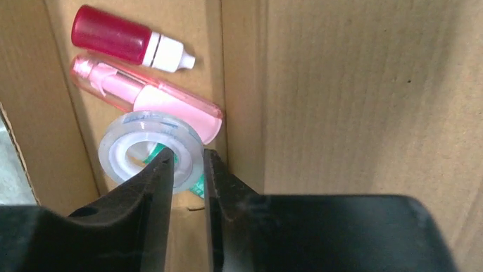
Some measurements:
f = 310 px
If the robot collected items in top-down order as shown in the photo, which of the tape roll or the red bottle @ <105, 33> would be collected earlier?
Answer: the red bottle
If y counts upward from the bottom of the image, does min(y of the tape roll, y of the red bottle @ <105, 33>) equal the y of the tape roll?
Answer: yes
